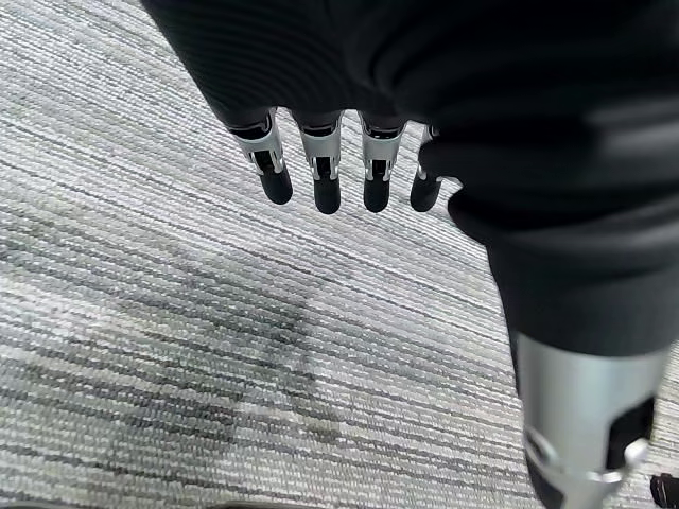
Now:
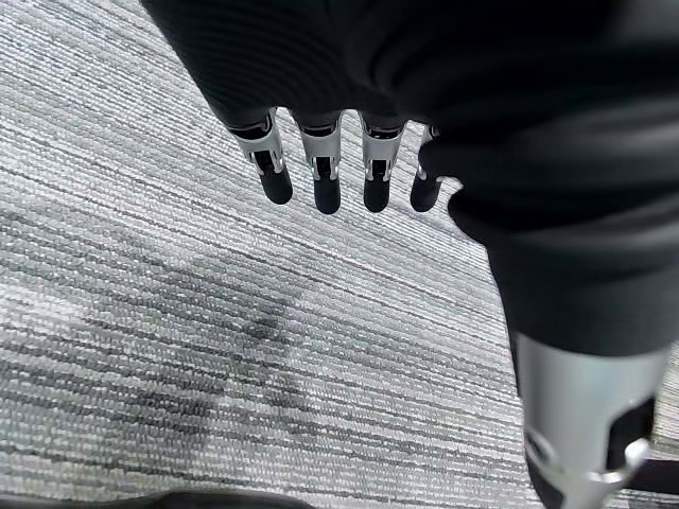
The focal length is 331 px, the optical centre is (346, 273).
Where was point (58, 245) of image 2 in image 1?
[72, 245]
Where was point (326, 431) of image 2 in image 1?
[345, 440]
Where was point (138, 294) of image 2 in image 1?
[152, 295]
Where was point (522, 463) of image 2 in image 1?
hidden
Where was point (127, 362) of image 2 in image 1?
[147, 366]
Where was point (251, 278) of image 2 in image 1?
[261, 277]
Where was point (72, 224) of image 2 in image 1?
[86, 224]
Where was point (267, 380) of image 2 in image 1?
[283, 385]
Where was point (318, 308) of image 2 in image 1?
[330, 308]
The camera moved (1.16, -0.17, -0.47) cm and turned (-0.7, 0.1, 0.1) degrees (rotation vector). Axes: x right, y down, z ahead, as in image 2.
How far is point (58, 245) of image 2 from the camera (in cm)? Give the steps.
Same point in image 1: (72, 245)
Lens distortion: small
Corrected for the turn = (72, 245) rotated by (0.7, -0.1, -0.1) degrees = (71, 241)
Parallax in x = 71 - 58 = 13 px
Pixels from centre = 71 - 346 = -275 px
Depth = (focal length * move right - pixels from centre * move ahead) / parallax = (331 * 1.16 - (-275) * (-0.47)) / 13 = (383.96 - 129.25) / 13 = 254.71 / 13 = 19.6 cm
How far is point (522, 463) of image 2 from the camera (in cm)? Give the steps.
Same point in image 1: hidden, so can't triangulate
Depth by eye ≈ 30.9 cm
